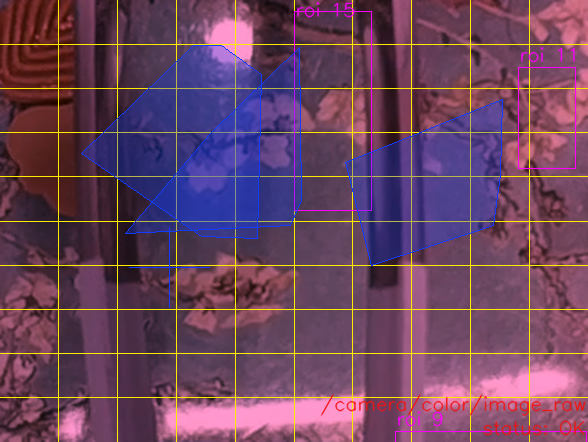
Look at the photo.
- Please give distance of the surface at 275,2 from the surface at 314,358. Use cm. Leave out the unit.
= 9.7
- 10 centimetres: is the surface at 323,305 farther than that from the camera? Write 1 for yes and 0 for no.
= 1
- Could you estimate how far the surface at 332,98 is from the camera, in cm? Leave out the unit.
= 16.0
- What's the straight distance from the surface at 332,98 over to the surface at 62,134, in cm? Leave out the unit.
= 7.0
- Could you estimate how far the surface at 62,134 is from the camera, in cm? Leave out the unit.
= 13.2
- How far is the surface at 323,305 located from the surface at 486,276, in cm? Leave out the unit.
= 5.0
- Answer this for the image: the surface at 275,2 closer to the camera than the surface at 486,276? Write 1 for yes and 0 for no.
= 1
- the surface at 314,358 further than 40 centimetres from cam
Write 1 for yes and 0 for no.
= 0
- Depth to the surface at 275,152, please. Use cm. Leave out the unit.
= 15.9
